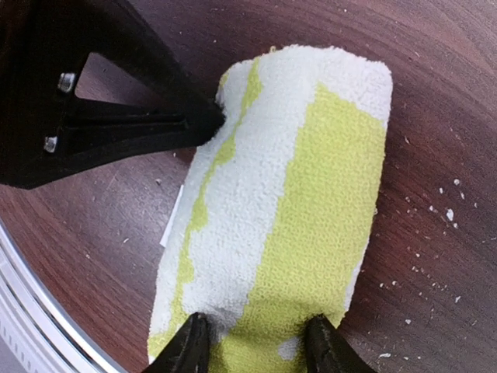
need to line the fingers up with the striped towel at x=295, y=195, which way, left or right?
The answer is right.
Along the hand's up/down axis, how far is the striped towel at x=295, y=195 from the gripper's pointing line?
Looks like 2.0 inches up.
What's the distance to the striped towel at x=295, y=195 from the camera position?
Estimated at 3.1 inches.
